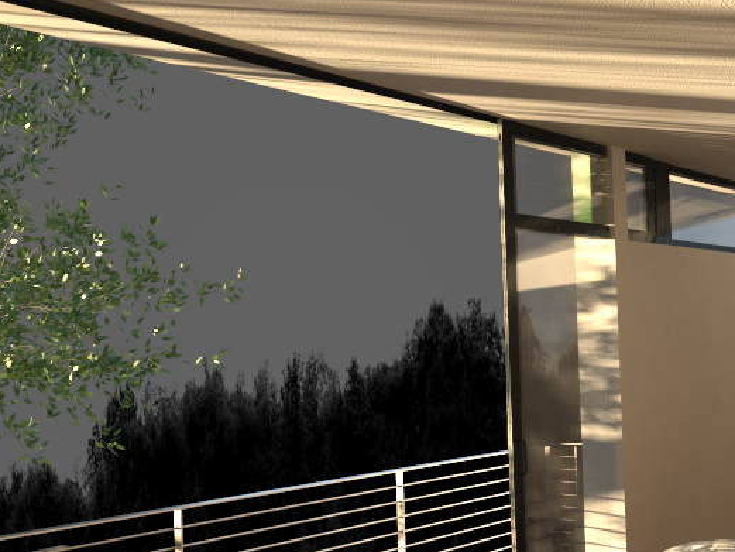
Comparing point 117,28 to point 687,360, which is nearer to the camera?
point 117,28

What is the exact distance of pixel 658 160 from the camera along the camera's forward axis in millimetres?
7211

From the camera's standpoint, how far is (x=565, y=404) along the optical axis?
20.0 ft

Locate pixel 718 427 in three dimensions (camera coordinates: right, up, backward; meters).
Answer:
(2.17, -0.93, -7.61)

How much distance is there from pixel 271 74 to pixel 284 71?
1.32 feet

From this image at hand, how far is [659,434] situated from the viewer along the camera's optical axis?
6902mm

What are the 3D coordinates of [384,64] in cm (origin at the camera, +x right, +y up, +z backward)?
(6, 73, -436)

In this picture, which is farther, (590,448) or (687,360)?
(687,360)

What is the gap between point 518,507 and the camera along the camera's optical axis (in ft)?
18.6

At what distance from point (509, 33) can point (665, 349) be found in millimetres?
3954

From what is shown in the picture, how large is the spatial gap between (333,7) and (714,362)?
4961 mm

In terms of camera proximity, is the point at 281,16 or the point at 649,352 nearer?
the point at 281,16

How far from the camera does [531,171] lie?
19.6ft

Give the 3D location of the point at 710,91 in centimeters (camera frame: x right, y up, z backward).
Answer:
(115, 62, -416)

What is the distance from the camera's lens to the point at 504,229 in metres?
5.74

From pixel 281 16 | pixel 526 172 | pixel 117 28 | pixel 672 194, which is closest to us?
pixel 281 16

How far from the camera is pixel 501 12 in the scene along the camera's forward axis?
3155 mm

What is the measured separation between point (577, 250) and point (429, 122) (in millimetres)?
1035

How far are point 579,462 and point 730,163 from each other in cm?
197

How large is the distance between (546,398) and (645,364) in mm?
1076

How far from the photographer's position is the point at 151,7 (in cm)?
368

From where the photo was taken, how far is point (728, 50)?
3.34 meters

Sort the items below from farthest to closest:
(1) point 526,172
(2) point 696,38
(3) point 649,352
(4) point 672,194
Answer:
1. (4) point 672,194
2. (3) point 649,352
3. (1) point 526,172
4. (2) point 696,38
